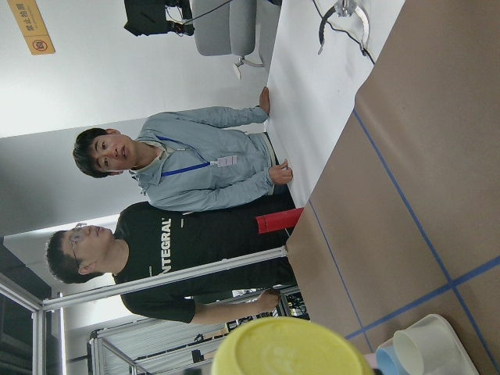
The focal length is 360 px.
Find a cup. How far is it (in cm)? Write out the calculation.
Location: (424, 348)
Opposite edges: (397, 356), (453, 339)
Apparent size = sqrt((453 - 397)^2 + (356 - 339)^2) = 59 px
True size ≈ 9.9 cm
Distance = focal length * true size / apparent size = 360 * 9.9 / 59 = 60.4 cm
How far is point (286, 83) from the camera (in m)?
1.410
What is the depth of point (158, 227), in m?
1.468
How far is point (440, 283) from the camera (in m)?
0.629
